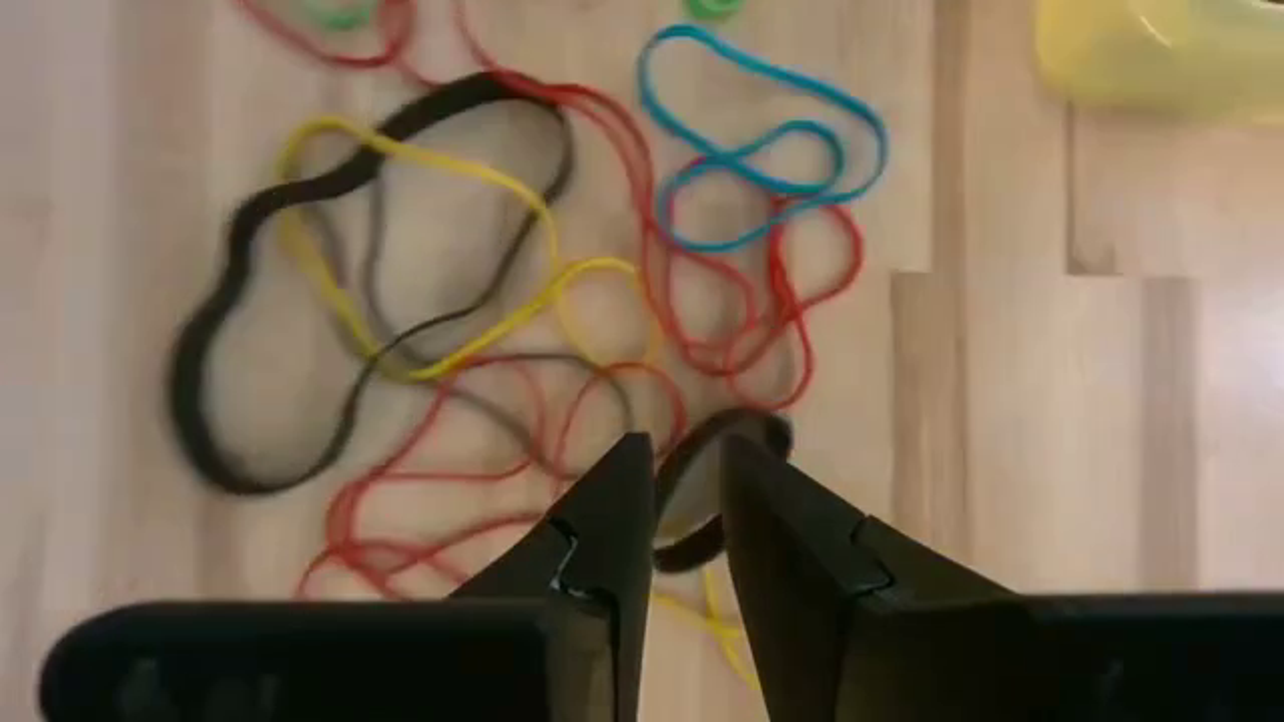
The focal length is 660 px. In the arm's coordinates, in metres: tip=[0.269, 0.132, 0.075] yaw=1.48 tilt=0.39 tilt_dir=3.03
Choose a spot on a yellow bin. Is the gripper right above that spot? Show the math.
Yellow bin: pixel (1184, 57)
Spot straight below the gripper: (672, 430)
Offset right in the image ≈ 0.133 m
Offset up in the image ≈ 0.099 m
Image right, in the arm's axes = (cos(yaw), sin(yaw)) = (cos(1.48), sin(1.48)) = (0.091, 0.996)
Image up, in the arm's axes = (-sin(yaw), cos(yaw)) = (-0.996, 0.091)
Move = offset right × image right + offset up × image up = 0.133 × (0.091, 0.996) + 0.099 × (-0.996, 0.091) = (-0.087, 0.141) m
Target = tip + move = (0.269, 0.132) + (-0.087, 0.141) = (0.182, 0.273) m
Length of the move = √((-0.087)² + 0.141²) = 0.166 m
Lined up (within 0.02 m)? 0.166 ≥ 0.02, so no
